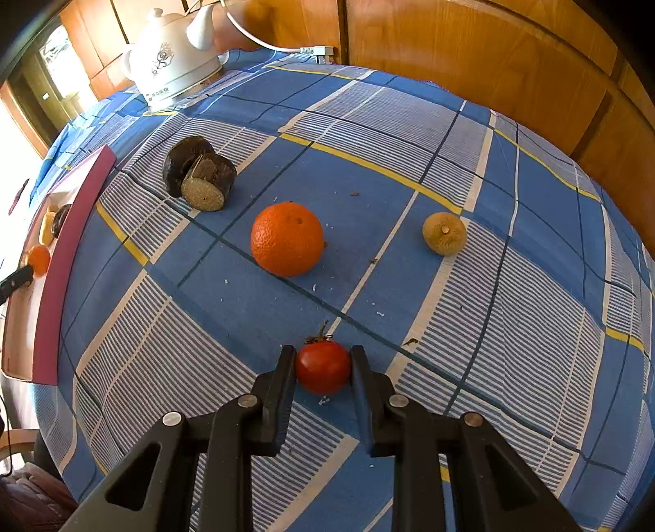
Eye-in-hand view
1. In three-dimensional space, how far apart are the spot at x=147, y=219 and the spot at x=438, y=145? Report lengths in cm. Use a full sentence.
The segment joining the spot at x=147, y=219 and the spot at x=438, y=145 has a length of 26 centimeters.
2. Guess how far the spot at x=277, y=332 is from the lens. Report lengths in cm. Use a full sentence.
The spot at x=277, y=332 sits 13 centimeters from the camera.
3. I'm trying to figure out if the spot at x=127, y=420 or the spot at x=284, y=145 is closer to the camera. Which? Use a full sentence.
In the depth comparison of the spot at x=127, y=420 and the spot at x=284, y=145, the closer one is the spot at x=127, y=420.
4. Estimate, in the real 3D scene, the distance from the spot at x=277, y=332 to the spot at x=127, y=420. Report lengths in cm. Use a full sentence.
The spot at x=277, y=332 and the spot at x=127, y=420 are 12 centimeters apart.
